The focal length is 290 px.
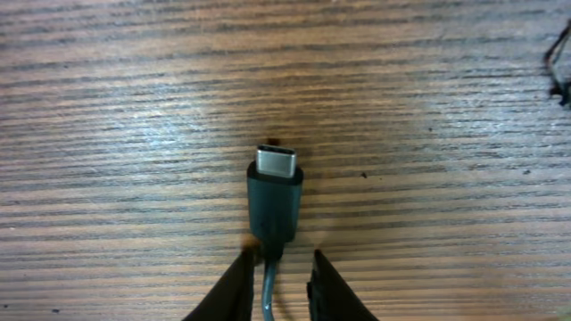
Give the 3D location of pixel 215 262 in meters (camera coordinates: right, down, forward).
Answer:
(-0.023, 0.035, 0.098)

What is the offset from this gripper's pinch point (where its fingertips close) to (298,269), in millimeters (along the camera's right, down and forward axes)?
(6, 3, 6)

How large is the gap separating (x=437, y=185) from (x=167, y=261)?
0.286ft

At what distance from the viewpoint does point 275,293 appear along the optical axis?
113 mm

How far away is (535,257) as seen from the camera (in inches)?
3.74

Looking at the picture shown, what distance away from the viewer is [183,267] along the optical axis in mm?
101

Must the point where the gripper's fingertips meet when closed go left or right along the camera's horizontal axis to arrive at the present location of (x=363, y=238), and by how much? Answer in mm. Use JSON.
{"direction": "right", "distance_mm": 25}

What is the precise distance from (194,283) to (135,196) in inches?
2.01

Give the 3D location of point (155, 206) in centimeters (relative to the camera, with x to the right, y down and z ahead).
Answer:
(-3.4, 1.3, 7.8)

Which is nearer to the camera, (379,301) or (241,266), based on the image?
(241,266)

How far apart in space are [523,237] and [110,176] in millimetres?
118

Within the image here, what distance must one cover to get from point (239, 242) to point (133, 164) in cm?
3.9

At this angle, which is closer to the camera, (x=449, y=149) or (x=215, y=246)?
(x=449, y=149)

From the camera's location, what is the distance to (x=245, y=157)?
0.066 m

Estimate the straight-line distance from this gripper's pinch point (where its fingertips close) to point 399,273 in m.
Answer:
0.043

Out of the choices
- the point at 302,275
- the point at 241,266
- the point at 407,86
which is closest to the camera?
the point at 407,86

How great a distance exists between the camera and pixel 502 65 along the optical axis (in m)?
0.051

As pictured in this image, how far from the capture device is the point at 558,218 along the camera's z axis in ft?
0.264

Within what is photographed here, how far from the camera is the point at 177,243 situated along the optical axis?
0.090 metres

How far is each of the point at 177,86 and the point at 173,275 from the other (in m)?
0.078

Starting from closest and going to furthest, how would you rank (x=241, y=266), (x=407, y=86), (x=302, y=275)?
(x=407, y=86) < (x=241, y=266) < (x=302, y=275)

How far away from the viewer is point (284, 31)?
1.85 inches

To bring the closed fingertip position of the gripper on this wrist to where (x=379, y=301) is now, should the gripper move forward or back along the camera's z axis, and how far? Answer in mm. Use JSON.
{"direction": "forward", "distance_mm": 25}

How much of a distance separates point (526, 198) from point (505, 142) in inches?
0.95

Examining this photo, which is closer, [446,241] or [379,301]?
[446,241]

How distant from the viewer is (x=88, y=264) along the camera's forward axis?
100 mm

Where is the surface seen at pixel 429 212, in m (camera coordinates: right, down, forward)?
(0.040, 0.015, 0.079)
